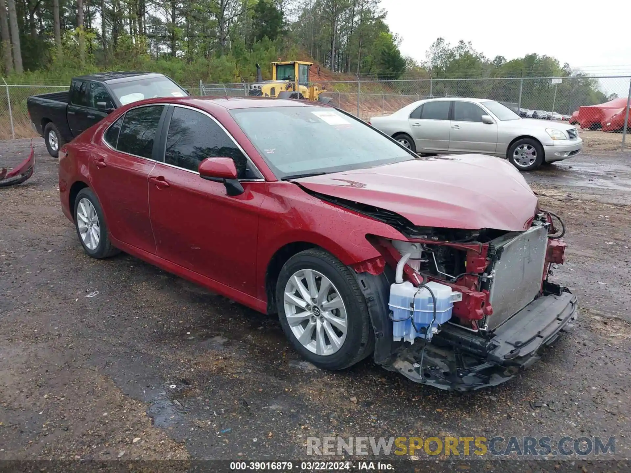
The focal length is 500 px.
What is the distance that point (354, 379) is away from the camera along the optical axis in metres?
3.14

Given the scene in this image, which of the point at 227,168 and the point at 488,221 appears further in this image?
the point at 227,168

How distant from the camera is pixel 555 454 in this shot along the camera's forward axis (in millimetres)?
2506

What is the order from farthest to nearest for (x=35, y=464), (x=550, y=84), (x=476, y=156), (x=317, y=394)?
1. (x=550, y=84)
2. (x=476, y=156)
3. (x=317, y=394)
4. (x=35, y=464)

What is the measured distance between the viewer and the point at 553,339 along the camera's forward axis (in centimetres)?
319

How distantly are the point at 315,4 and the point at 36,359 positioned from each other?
2649 inches

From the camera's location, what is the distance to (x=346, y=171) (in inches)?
142

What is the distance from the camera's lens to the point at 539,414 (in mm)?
2809

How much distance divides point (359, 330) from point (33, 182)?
30.0 feet

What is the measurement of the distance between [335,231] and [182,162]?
1679mm

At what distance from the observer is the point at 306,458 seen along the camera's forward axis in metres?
2.48

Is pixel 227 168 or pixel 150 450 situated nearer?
pixel 150 450

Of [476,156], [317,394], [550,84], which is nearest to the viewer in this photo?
[317,394]

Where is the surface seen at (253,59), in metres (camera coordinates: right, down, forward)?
(-5.17, -14.73, 41.44)

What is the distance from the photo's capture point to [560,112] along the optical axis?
27031mm

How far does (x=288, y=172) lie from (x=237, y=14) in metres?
49.6

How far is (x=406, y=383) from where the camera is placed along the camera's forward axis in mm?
3105

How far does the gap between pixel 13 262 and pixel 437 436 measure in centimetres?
474

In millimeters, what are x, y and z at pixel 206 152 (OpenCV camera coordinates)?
(-835, -645, 3832)

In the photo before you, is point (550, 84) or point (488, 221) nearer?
point (488, 221)

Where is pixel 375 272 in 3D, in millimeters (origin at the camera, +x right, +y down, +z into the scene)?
(343, 207, 2836)

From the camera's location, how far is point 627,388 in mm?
3057

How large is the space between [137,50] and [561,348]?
110ft
